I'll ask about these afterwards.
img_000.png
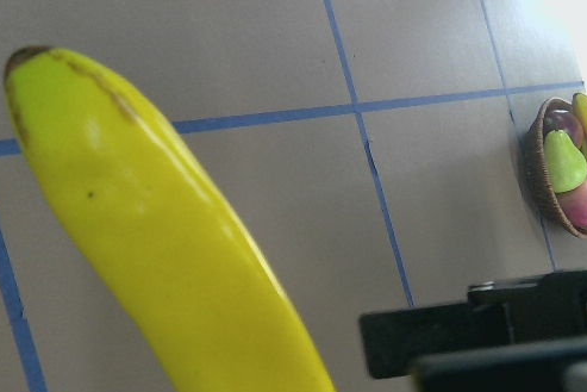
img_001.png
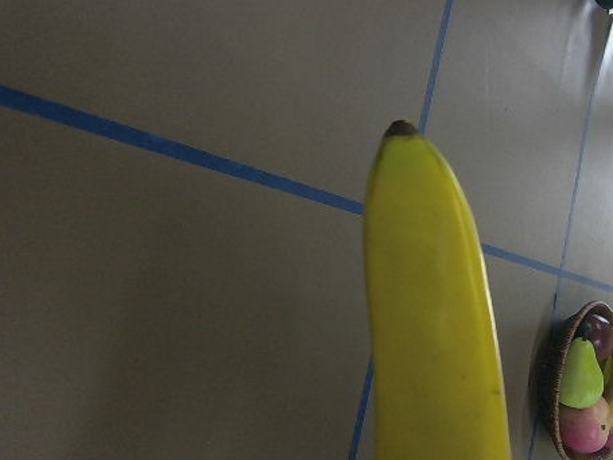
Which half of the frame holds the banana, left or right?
right

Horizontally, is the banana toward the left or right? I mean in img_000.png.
left

